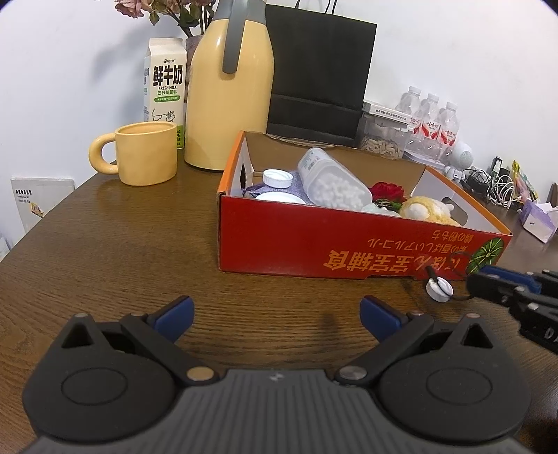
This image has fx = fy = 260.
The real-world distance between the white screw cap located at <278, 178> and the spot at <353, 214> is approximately 9.5 cm.
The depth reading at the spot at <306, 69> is 44.3 cm.
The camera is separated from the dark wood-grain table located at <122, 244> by 22.3 cm.
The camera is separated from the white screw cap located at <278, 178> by 25.2 cm.
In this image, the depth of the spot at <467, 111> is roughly 55.8 cm.
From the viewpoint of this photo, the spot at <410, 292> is 22.3 cm away.
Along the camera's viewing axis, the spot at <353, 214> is 18.5 cm out.
